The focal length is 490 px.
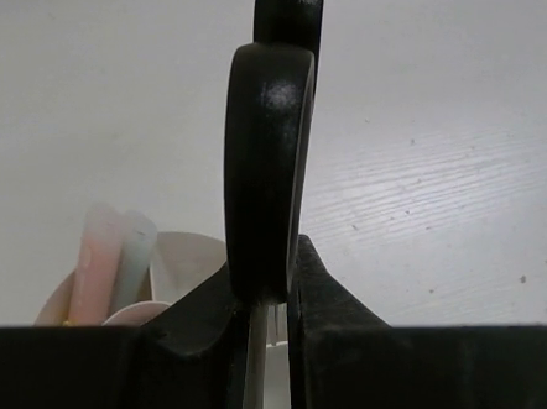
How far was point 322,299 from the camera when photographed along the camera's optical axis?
9.1cm

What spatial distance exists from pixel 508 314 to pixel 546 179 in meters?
0.117

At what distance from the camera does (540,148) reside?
38.7 centimetres

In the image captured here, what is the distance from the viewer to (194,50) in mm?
426

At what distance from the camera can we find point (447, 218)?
36.9cm

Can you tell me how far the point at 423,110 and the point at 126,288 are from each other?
0.276 metres

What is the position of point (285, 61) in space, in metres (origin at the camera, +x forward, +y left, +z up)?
(0.069, -0.002, 0.021)

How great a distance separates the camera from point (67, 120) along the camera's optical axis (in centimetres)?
40.5

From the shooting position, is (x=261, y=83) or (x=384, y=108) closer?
(x=261, y=83)

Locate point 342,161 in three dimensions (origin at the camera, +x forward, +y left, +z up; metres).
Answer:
(0.387, -0.056, 0.035)

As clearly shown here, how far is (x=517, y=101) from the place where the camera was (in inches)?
15.81

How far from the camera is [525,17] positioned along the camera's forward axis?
431 millimetres

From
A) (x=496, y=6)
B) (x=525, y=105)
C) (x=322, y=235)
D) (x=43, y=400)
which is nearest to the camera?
(x=43, y=400)

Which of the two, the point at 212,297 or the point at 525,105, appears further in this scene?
the point at 525,105

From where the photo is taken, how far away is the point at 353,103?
405mm

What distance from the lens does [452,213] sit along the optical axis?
37.1 centimetres

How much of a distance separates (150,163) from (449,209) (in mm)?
239

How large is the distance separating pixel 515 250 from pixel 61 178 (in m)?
0.357

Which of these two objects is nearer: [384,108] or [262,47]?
[262,47]

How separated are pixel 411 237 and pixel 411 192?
3.7 cm

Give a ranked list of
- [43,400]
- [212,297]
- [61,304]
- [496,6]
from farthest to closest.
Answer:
[496,6] → [61,304] → [212,297] → [43,400]

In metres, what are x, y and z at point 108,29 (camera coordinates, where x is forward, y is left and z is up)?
(0.435, 0.148, 0.157)
